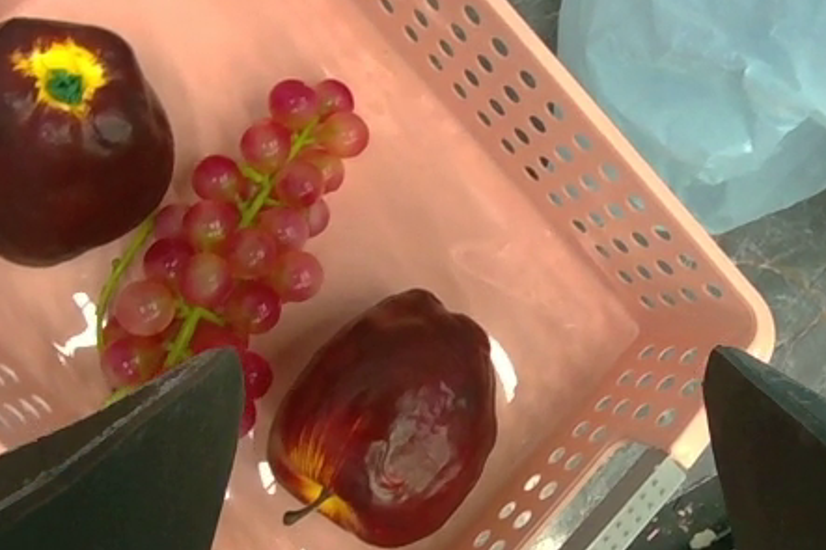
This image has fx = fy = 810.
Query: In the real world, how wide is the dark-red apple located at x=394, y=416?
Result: About 7.0 cm
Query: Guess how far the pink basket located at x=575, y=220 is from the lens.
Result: About 33.2 cm
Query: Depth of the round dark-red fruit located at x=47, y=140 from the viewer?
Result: About 22.8 cm
